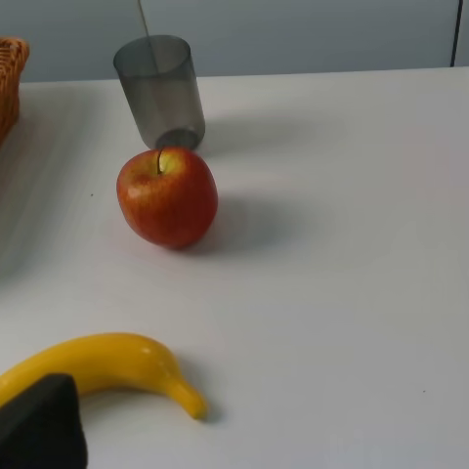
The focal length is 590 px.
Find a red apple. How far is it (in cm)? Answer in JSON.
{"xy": [166, 196], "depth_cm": 44.5}
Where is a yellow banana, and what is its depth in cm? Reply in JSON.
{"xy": [96, 366], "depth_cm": 38.1}
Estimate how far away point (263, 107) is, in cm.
62.4
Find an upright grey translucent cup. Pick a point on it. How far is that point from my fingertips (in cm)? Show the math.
Where the fingertips would meet: at (311, 389), depth: about 12.0 cm
Upright grey translucent cup: at (158, 89), depth: about 52.5 cm
Forward = object depth - fingertip depth = 52.5 - 12.0 = 40.5 cm
Right of the fingertips: about -12.0 cm
Down from the fingertips: about -16.3 cm
Distance = sqrt(forward^2 + right^2 + down^2) = sqrt(40.5^2 + (-12.0)^2 + (-16.3)^2) = 45.3 cm
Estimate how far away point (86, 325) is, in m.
0.448
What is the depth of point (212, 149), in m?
0.582
